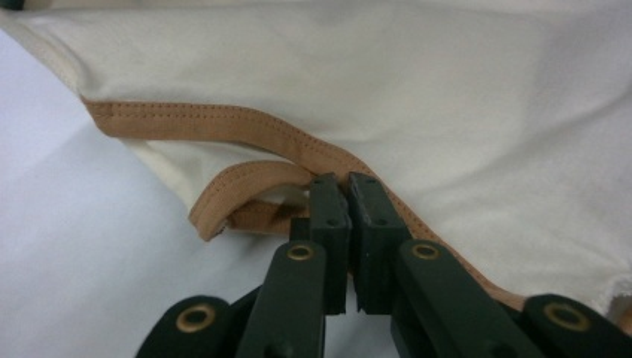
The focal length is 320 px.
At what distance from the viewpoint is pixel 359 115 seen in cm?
13.2

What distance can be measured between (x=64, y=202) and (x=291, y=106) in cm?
9.6

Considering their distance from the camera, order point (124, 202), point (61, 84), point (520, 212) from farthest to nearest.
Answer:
point (61, 84), point (124, 202), point (520, 212)

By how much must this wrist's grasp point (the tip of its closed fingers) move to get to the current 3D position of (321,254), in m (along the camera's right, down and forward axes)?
(-0.008, 0.009, -0.044)

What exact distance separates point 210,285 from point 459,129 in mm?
107

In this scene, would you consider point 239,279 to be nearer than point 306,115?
Yes

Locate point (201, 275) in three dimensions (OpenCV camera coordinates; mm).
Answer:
(-38, 32, 109)

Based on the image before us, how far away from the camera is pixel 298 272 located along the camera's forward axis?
0.211ft

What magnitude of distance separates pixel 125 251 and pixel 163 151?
0.039 m

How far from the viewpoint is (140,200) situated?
123 millimetres

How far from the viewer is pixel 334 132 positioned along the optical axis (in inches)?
5.06

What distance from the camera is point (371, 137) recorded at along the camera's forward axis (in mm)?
127

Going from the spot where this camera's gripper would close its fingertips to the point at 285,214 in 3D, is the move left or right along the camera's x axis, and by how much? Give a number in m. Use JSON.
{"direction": "left", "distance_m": 0.019}

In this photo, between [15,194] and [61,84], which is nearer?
[15,194]

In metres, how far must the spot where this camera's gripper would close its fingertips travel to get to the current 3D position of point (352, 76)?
0.058

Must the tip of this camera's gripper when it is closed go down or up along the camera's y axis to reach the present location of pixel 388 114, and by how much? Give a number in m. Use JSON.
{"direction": "up", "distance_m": 0.034}

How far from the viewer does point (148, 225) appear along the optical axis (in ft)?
0.387

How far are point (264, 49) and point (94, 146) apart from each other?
8.3 cm

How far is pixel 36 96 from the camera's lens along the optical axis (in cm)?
15.0

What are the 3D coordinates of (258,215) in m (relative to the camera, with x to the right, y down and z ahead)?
(-0.017, 0.011, 0.098)

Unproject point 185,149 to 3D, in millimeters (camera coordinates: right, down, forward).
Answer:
(-44, -10, 109)

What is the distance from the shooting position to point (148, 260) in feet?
0.370

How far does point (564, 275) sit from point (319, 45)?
0.124m

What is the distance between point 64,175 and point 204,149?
6.8 centimetres

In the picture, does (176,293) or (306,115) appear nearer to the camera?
(176,293)

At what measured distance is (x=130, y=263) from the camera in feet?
0.370

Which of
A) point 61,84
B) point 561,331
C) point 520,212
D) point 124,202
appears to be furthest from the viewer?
point 61,84
